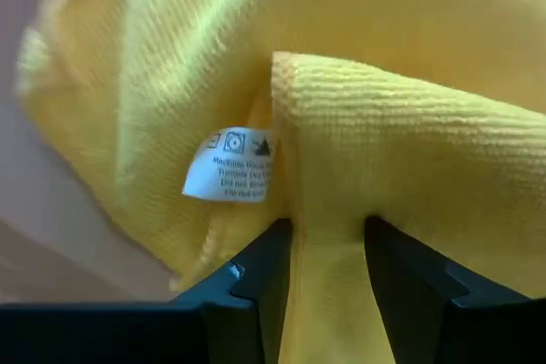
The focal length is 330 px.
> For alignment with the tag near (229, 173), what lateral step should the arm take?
It comes to 31 mm to the left.
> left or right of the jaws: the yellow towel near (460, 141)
Right.
